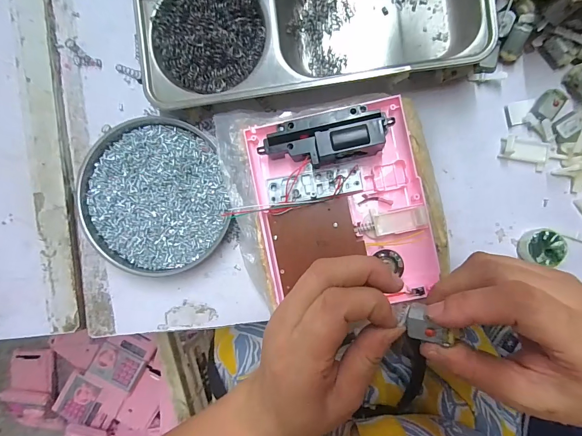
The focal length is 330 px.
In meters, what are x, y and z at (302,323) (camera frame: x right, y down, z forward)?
(0.007, 0.055, 0.172)

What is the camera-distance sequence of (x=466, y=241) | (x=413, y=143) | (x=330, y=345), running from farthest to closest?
(x=466, y=241) → (x=413, y=143) → (x=330, y=345)

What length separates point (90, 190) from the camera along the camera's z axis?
31.4 cm

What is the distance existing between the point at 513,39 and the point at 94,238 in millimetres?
403

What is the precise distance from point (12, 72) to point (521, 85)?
470mm

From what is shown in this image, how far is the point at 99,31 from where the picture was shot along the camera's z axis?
33.3cm

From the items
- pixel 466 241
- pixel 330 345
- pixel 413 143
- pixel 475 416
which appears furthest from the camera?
pixel 475 416

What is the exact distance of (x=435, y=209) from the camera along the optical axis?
0.831 ft

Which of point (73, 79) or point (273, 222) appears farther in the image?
point (73, 79)

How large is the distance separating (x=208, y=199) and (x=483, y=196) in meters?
0.251

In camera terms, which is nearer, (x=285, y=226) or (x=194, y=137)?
(x=285, y=226)

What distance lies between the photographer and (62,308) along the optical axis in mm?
328

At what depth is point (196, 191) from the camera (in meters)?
0.313

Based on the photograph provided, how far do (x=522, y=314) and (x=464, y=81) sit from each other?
23.4 centimetres

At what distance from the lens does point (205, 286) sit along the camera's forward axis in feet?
1.042

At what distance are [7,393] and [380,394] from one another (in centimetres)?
107.9

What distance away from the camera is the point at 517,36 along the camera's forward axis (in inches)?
10.43

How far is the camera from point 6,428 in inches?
43.01

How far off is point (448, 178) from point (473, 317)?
176 mm

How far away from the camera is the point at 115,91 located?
0.331 metres

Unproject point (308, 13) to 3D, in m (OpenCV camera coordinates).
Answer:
(0.017, -0.179, 0.293)

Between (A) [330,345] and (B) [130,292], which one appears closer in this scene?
(A) [330,345]

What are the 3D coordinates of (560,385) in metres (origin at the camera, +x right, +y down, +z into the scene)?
(0.134, 0.083, 0.150)
